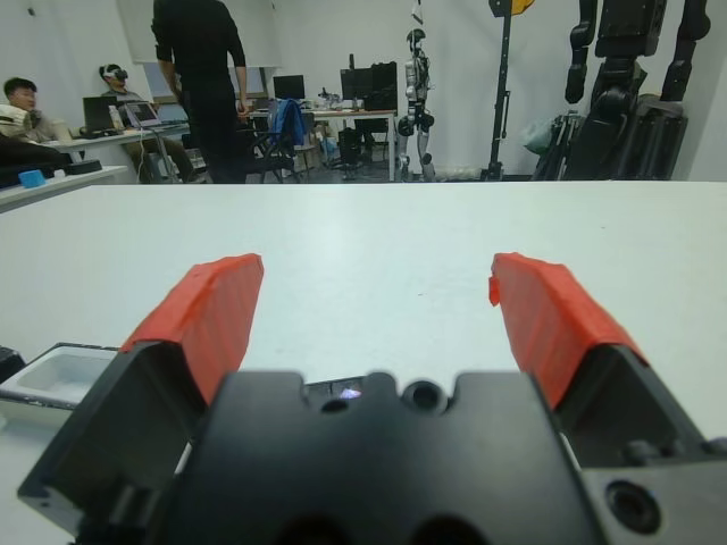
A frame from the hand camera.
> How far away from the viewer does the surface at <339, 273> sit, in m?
0.33 metres
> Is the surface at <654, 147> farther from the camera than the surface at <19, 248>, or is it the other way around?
The surface at <654, 147>
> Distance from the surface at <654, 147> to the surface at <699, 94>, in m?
0.45 metres
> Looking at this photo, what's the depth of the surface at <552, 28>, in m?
2.25 metres
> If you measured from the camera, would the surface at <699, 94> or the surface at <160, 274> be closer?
The surface at <160, 274>
